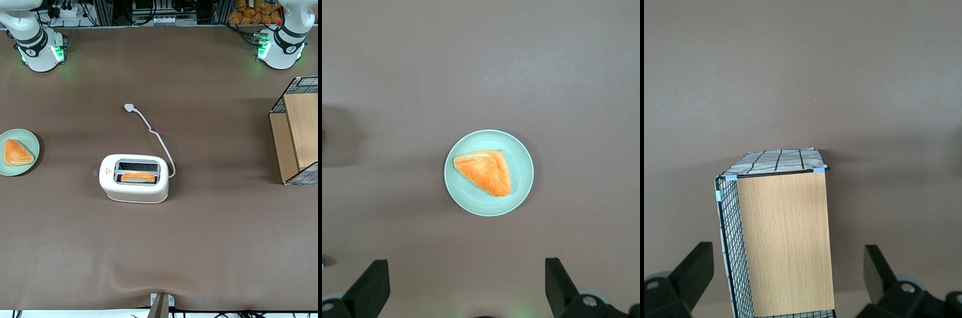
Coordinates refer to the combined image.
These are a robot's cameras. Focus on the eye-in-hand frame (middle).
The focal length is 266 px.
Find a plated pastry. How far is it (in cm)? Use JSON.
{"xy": [483, 172], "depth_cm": 57.2}
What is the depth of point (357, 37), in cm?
56.3
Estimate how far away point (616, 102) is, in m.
0.583
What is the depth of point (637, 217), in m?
0.635
